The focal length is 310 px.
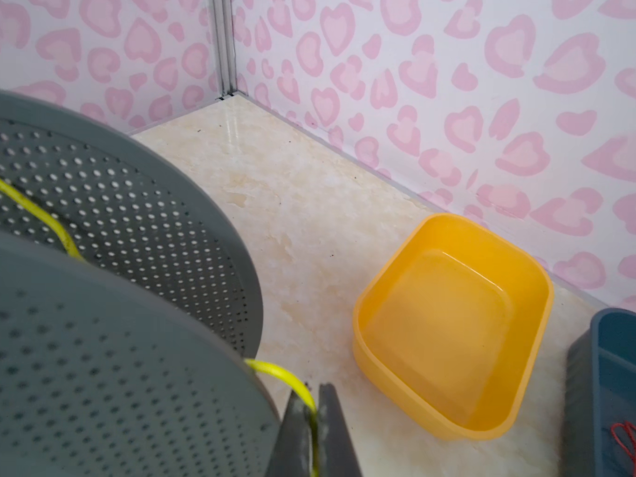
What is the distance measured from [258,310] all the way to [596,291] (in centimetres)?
54.1

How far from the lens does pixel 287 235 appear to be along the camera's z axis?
18.26 inches

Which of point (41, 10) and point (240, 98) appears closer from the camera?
point (41, 10)

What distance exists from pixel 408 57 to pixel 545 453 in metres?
0.491

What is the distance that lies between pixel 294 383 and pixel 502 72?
47.1 centimetres

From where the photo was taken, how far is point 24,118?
93mm

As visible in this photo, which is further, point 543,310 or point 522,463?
point 543,310

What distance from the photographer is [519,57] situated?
1.276 ft

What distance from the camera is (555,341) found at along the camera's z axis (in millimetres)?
401

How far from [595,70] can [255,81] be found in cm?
60.9

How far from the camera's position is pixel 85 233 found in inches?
4.39

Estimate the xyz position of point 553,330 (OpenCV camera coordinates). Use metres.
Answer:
(0.300, 0.109, 0.410)

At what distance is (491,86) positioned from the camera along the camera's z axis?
0.423 m

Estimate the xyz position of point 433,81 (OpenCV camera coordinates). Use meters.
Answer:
(0.174, -0.223, 0.468)

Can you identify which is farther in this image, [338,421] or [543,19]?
[543,19]

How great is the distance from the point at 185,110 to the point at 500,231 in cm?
70.9

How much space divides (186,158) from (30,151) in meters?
0.492

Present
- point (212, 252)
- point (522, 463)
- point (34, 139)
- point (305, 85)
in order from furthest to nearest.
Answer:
point (305, 85) → point (522, 463) → point (212, 252) → point (34, 139)

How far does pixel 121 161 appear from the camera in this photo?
0.343 ft

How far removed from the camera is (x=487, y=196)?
50.3 centimetres

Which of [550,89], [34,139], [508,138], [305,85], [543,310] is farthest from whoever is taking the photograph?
[305,85]

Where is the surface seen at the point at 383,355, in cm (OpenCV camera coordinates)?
(7.4, 12.3, 36.3)

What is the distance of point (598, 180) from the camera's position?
0.402 meters
